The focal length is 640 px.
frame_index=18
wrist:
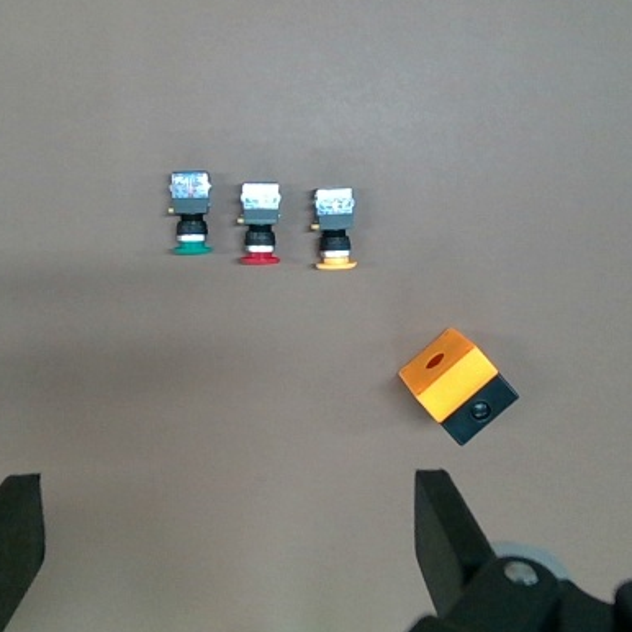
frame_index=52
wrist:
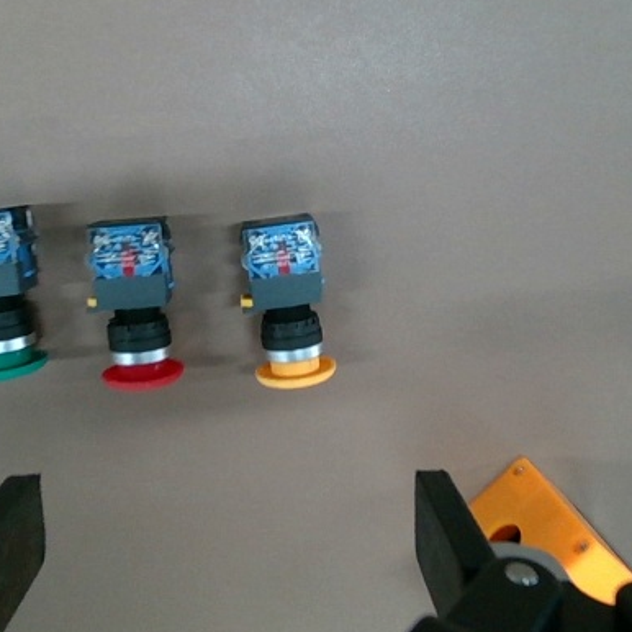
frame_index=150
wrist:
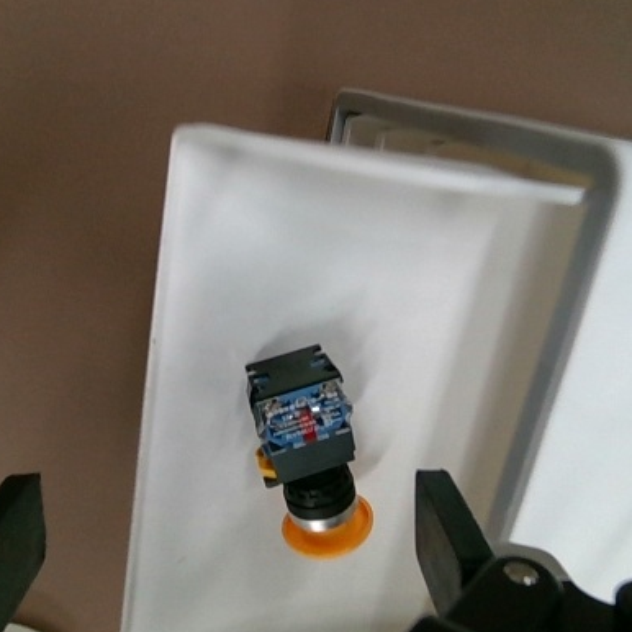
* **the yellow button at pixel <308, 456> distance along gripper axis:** 76 mm.
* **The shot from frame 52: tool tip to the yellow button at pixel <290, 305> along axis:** 132 mm.
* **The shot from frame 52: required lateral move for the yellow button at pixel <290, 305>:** Right.
